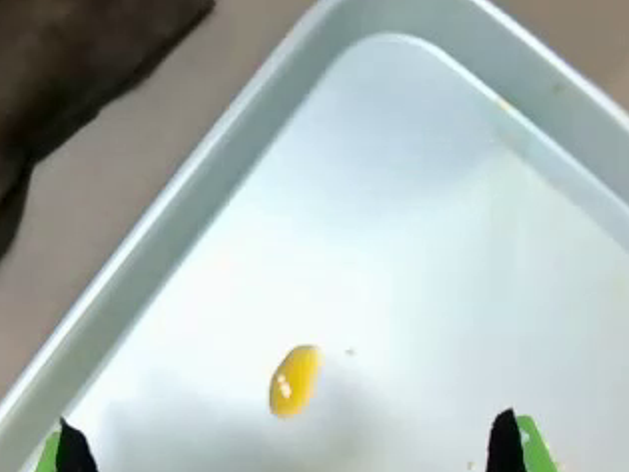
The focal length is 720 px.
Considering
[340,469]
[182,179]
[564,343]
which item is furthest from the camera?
[564,343]

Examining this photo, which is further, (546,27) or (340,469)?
(546,27)

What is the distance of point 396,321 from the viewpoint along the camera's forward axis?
261 mm

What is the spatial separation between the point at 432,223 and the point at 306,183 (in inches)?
1.95

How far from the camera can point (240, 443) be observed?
0.798 ft

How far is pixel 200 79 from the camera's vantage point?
0.859 ft

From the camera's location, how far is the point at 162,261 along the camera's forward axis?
0.24 meters

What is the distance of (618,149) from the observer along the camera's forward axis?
0.28 m

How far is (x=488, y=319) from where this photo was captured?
0.883 feet

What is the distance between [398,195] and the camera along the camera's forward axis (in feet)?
0.88

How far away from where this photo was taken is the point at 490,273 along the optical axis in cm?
27.2

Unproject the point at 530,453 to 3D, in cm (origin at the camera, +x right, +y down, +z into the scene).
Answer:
(3.7, 3.7, 11.9)

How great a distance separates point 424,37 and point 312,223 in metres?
0.09

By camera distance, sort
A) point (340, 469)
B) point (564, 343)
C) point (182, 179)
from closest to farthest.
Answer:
point (182, 179)
point (340, 469)
point (564, 343)

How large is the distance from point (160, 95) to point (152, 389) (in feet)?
0.34

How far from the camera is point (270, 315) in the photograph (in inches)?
9.91

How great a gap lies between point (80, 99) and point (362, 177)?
0.343 ft

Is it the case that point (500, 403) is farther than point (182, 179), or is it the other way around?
point (500, 403)

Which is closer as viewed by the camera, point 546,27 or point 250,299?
point 250,299

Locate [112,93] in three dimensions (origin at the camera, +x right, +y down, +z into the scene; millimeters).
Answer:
(-71, -51, 249)

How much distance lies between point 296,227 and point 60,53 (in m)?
0.10

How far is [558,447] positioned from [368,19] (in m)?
0.18

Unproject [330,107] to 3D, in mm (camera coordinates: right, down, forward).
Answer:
(6, -47, 267)
